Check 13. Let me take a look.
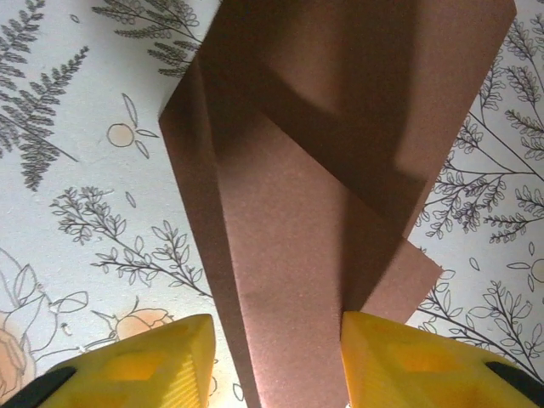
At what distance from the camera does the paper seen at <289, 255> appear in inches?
I'd say 4.1 inches.
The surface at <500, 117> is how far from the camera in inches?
The depth is 4.9 inches.
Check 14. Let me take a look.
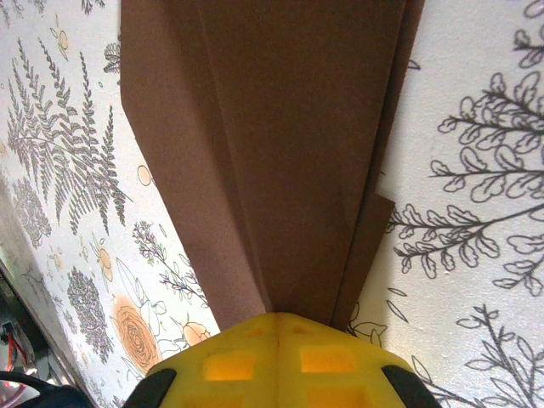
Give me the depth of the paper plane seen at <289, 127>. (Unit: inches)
Looks like 2.8 inches.
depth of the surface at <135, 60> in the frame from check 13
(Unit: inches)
It's roughly 4.3 inches from the lens.
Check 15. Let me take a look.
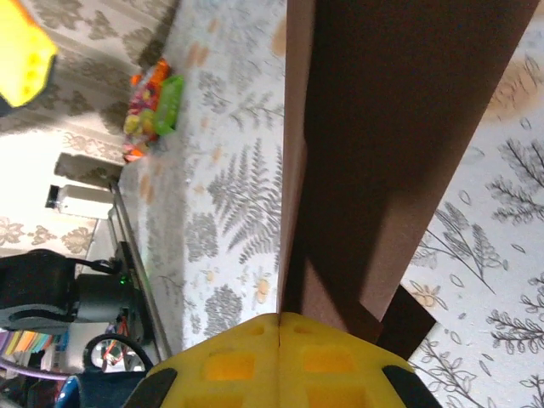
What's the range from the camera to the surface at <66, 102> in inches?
It's roughly 23.2 inches from the lens.
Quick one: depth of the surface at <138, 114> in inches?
About 19.6 inches.
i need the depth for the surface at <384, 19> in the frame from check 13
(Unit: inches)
The camera is 4.5 inches from the surface at <384, 19> in the frame from check 13.
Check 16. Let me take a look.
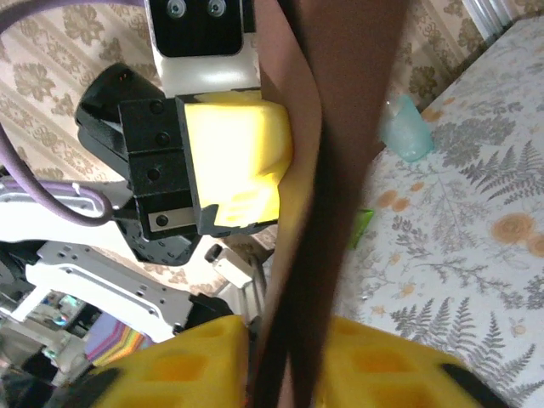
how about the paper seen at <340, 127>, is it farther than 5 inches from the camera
no
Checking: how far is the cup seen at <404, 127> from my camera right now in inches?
That's 21.1 inches.
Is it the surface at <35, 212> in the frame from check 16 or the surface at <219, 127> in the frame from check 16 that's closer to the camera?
It's the surface at <219, 127> in the frame from check 16.
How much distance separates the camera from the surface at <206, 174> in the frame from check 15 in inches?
I'd estimate 13.7 inches.
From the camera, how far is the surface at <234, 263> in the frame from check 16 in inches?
The depth is 27.5 inches.
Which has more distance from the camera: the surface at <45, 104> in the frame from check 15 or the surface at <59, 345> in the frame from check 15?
Looks like the surface at <59, 345> in the frame from check 15.
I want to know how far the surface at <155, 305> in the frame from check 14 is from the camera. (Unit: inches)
Close to 5.6 inches.
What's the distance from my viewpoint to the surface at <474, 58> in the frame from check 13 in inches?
Maybe 4.7 inches.
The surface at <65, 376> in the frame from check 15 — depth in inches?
14.4 inches or so.
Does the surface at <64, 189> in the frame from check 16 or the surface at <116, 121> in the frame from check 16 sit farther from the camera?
It's the surface at <64, 189> in the frame from check 16.
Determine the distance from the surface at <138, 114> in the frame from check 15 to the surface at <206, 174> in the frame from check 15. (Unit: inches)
It comes to 8.9 inches.
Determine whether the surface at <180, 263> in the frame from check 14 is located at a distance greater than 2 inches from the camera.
yes
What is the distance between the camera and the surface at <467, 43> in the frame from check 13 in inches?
It's about 4.7 inches away.
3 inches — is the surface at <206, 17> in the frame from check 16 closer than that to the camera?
no
